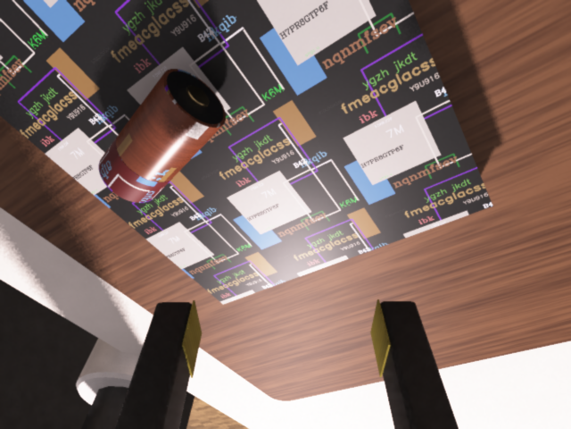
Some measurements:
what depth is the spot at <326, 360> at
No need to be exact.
about 31 cm
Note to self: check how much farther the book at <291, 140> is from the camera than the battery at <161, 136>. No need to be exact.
about 3 cm
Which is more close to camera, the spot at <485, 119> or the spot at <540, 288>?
the spot at <485, 119>
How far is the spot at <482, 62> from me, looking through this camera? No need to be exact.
about 15 cm
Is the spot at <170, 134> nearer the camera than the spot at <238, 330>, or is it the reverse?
the spot at <170, 134>
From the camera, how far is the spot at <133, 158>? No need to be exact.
about 14 cm
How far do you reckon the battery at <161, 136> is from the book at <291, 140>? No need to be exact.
about 5 cm
